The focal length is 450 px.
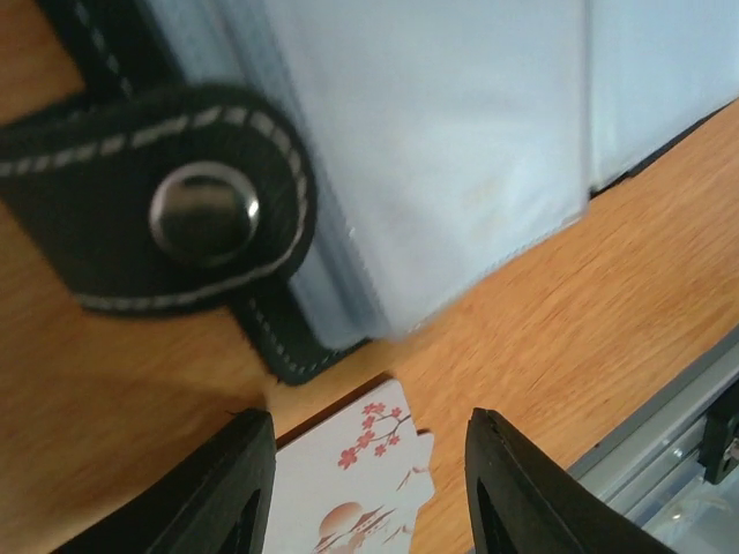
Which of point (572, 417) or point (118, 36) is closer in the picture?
point (118, 36)

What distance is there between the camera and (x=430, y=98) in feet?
0.228

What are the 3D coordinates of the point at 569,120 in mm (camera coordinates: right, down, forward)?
(41, -31, 89)

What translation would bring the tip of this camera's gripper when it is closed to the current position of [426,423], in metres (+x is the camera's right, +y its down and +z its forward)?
(0.016, 0.008, 0.030)

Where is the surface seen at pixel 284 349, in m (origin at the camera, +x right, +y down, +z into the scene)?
(-0.016, 0.015, 0.087)

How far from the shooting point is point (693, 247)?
165mm

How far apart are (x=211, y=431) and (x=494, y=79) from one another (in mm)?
84

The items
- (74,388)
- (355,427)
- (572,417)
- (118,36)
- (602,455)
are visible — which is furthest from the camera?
(602,455)

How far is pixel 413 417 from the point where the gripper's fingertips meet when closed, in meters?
0.029

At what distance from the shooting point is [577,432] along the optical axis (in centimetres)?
17.6

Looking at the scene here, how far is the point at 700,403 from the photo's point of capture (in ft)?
0.762

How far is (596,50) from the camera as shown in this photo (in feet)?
0.287

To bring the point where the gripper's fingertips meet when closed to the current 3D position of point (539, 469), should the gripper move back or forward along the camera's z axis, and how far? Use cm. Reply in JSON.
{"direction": "back", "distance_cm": 2.8}

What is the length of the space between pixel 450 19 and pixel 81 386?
0.082 metres

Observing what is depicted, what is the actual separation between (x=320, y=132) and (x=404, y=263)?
0.028 metres

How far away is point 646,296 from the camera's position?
6.32 inches

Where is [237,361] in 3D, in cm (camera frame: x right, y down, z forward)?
(-2.5, 1.7, 8.7)

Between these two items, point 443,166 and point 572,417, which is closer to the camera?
point 443,166

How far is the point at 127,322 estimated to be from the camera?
0.074 metres

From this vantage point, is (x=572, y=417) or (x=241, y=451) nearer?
(x=241, y=451)

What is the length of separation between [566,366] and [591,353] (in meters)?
0.013

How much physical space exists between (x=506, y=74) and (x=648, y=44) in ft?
0.153

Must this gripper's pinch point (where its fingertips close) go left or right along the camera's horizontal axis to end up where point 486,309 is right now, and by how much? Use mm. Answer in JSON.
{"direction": "right", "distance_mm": 31}

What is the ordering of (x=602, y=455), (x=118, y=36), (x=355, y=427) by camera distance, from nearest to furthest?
(x=118, y=36) → (x=355, y=427) → (x=602, y=455)

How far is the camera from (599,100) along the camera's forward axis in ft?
0.310

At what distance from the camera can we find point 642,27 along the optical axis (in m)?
0.093

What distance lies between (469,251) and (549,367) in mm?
80
